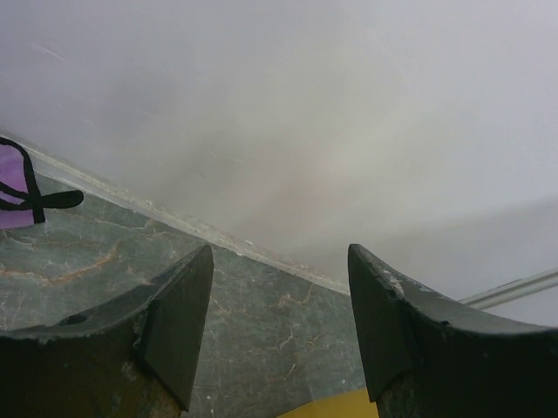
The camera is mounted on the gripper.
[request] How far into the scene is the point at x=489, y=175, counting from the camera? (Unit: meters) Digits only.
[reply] 0.432
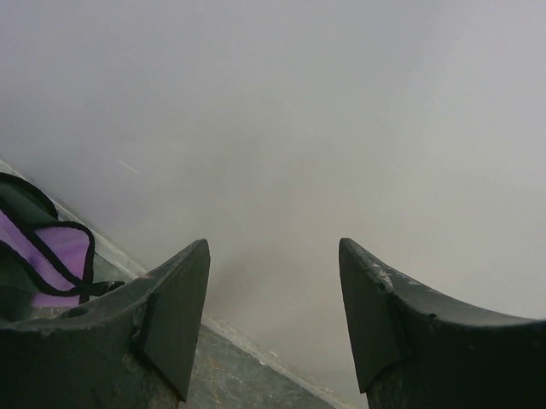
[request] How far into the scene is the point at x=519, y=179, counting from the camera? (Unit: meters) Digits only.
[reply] 0.263
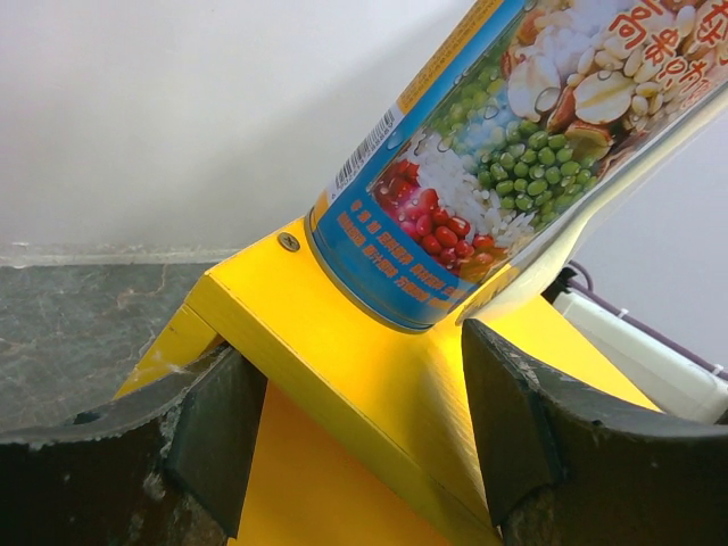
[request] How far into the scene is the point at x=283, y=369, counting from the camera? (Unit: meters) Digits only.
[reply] 0.107
